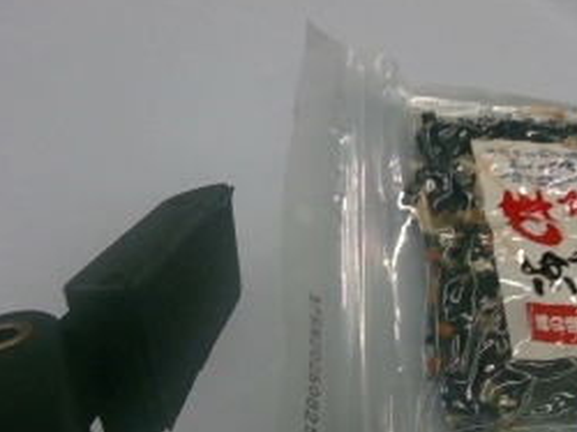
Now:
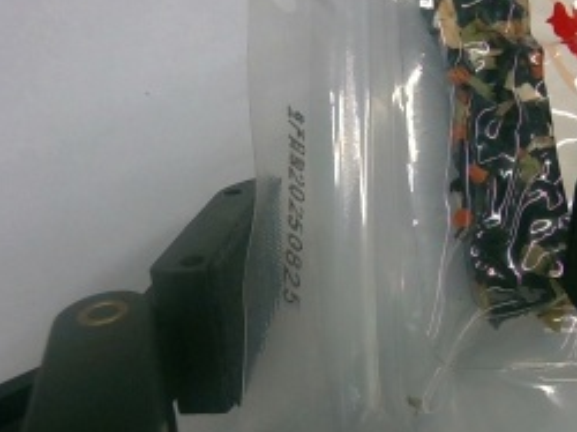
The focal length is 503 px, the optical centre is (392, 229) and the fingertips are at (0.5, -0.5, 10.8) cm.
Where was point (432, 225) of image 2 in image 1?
[412, 370]
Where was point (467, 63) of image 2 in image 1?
[438, 244]
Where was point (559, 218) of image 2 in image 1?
[506, 361]
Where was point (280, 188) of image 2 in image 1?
[303, 352]
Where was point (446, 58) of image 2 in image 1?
[423, 241]
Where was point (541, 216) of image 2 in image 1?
[492, 360]
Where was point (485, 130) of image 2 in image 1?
[451, 296]
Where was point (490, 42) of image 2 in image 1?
[454, 227]
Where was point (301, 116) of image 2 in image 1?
[318, 298]
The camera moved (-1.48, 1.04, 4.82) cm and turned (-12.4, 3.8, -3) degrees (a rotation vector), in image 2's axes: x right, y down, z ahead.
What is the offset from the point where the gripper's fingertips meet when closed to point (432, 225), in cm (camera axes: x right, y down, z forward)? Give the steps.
Match in image 1: (412, 370)
Lens distortion: small
With the camera's turn undone = (412, 370) rotated by (12.4, -3.8, 3) degrees = (374, 258)
Shift in x = 374 - 432 = -58 px
Pixels from centre = 374 - 392 = -18 px
Depth = (focal length * move right - pixels from centre * move ahead) / shift = (503 * (-1.48) - (-18) * 4.82) / (-58) = (-744.44 - (-86.76)) / (-58) = -657.68 / (-58) = 11.3 cm
Right of the camera = (x - centre x) * depth / focal length = (432 - 392) * 11.3 / 503 = 0.9 cm
Down from the camera = (y - centre y) * depth / focal length = (225 - 229) * 11.3 / 503 = -0.1 cm
From the fingertips = (right, down, depth) - fingertips = (0.9, -0.1, 11.3) - (0.5, -0.5, 10.8) = (0.4, 0.4, 0.5) cm
Between the fingers? yes
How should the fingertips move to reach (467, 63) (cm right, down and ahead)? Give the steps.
Match in image 1: (438, 244)
Lens distortion: small
With the camera's turn undone = (438, 244) rotated by (12.4, -3.8, 3) degrees = (407, 136)
Shift in y = 136 - 63 = 73 px
Pixels from centre = 136 - 229 = -93 px
Depth = (focal length * move down - pixels from centre * move ahead) / shift = (503 * 1.04 - (-93) * 4.82) / 73 = (523.12 - (-448.26)) / 73 = 971.38 / 73 = 13.3 cm
Right of the camera = (x - centre x) * depth / focal length = (467 - 392) * 13.3 / 503 = 2.0 cm
Down from the camera = (y - centre y) * depth / focal length = (63 - 229) * 13.3 / 503 = -4.4 cm
From the fingertips = (right, down, depth) - fingertips = (2.0, -4.4, 13.3) - (0.5, -0.5, 10.8) = (1.5, -3.9, 2.5) cm
Between the fingers? no
